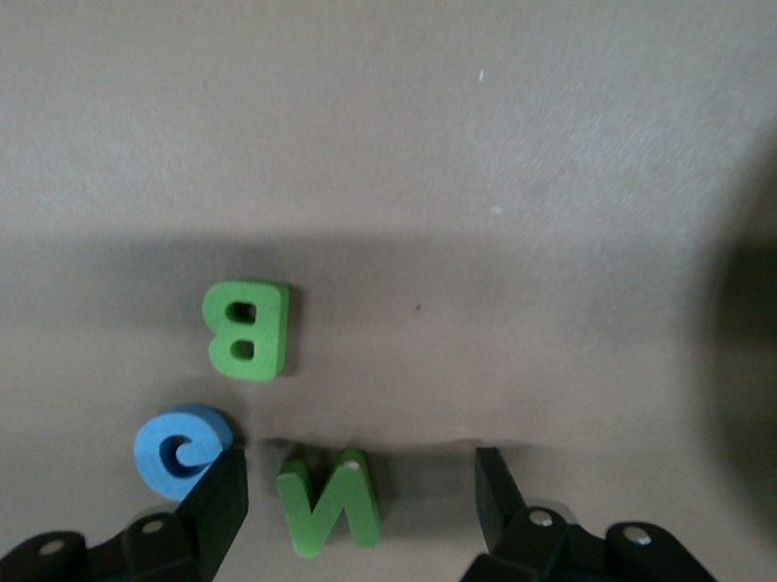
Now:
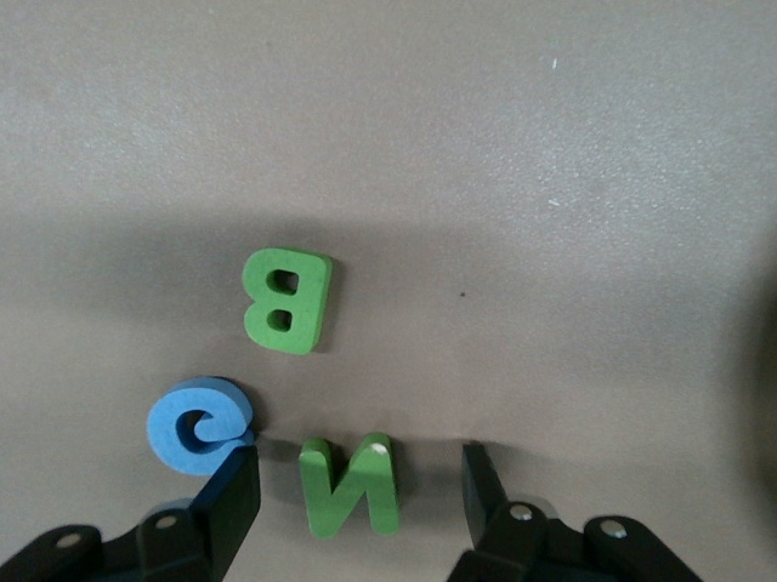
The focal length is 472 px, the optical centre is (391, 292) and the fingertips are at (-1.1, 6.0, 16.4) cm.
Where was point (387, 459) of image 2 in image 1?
[362, 475]
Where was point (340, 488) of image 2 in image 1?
[319, 506]
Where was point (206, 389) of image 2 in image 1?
[184, 415]
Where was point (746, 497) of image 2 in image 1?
[719, 479]
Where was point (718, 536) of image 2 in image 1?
[696, 520]
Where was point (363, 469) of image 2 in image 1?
[339, 487]
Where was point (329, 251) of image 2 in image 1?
[285, 278]
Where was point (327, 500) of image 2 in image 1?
[307, 519]
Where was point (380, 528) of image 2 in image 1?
[363, 541]
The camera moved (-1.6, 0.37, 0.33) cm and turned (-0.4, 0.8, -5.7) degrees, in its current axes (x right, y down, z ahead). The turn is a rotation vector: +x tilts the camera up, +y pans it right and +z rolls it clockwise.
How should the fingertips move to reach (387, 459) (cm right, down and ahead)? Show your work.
Same point in image 1: (362, 475)
Lens distortion: small
Without the rotation = (362, 475) rotated by (0.4, -0.8, 5.7) degrees = (338, 467)
Parallax in x = 338 - 387 = -49 px
Pixels from centre = 338 - 391 = -53 px
Depth = (focal length × move right - pixels from centre × move ahead) / parallax = (472 × (-1.6) - (-53) × 0.33) / (-49) = (-755.2 - (-17.49)) / (-49) = -737.71 / (-49) = 15.1 cm
Right of the camera = (x - centre x) × depth / focal length = (387 - 391) × 15.1 / 472 = -0.1 cm
Down from the camera = (y - centre y) × depth / focal length = (459 - 292) × 15.1 / 472 = 5.3 cm
Offset = (right, down, depth) - fingertips = (-0.1, 5.3, 15.1) - (-1.1, 6.0, 16.4) = (1.0, -0.7, -1.3) cm
Between the fingers? yes
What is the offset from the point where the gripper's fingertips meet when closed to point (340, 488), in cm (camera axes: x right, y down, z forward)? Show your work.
Same point in image 1: (319, 506)
Lens distortion: small
Without the rotation = (319, 506) rotated by (0.4, -0.8, 5.7) degrees = (292, 494)
Parallax in x = 292 - 340 = -48 px
Pixels from centre = 292 - 391 = -99 px
Depth = (focal length × move right - pixels from centre × move ahead) / parallax = (472 × (-1.6) - (-99) × 0.33) / (-48) = (-755.2 - (-32.67)) / (-48) = -722.53 / (-48) = 15.1 cm
Right of the camera = (x - centre x) × depth / focal length = (340 - 391) × 15.1 / 472 = -1.6 cm
Down from the camera = (y - centre y) × depth / focal length = (488 - 292) × 15.1 / 472 = 6.3 cm
Offset = (right, down, depth) - fingertips = (-1.6, 6.3, 15.1) - (-1.1, 6.0, 16.4) = (-0.5, 0.3, -1.3) cm
Between the fingers? yes
